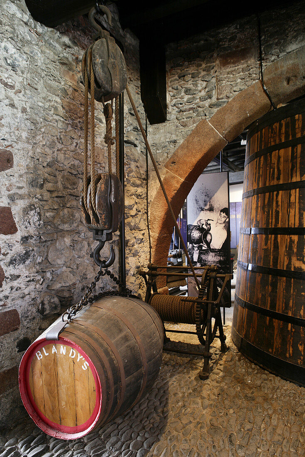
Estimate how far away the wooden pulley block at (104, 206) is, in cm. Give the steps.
Endpoints: (110, 173), (106, 232)
Actual size: about 37.4 cm
Apparent size = sqrt((110 - 106)^2 + (232 - 173)^2) = 59 px
Focal length: about 280 px
Depth = focal length * actual size / apparent size = 280 * 37.4 / 59 = 177.5 cm
